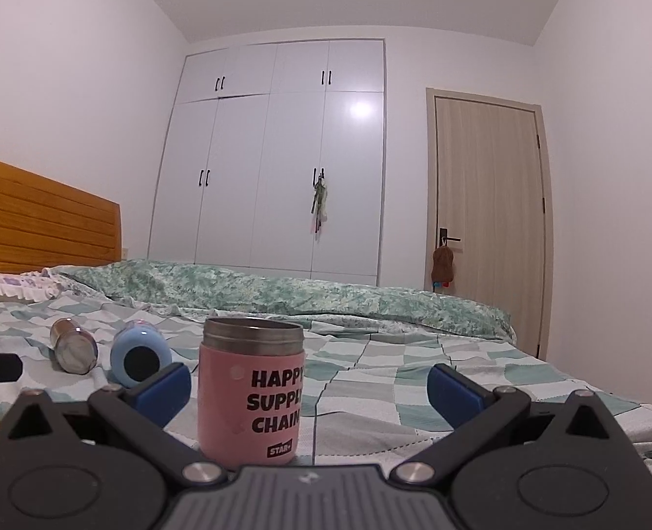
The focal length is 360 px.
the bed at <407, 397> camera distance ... 46.4 cm
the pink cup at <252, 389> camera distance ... 23.0 cm
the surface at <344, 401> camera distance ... 43.8 cm
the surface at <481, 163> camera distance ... 228.4 cm
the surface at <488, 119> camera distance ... 229.9 cm
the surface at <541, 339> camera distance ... 212.5 cm
